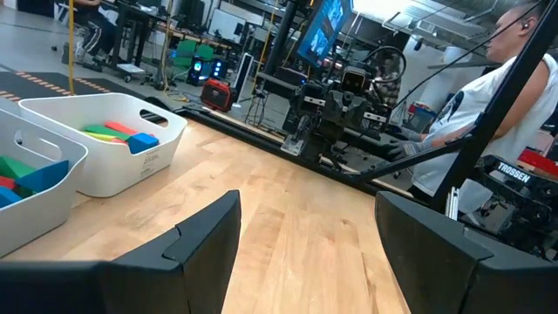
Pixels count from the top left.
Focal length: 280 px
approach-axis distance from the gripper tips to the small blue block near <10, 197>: 0.12 meters
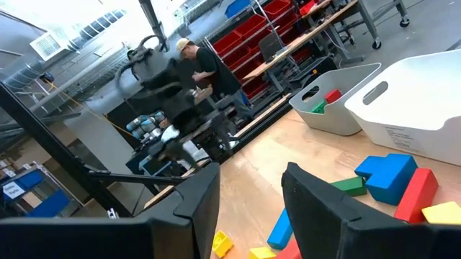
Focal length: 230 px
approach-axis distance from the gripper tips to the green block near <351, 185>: 0.19 meters
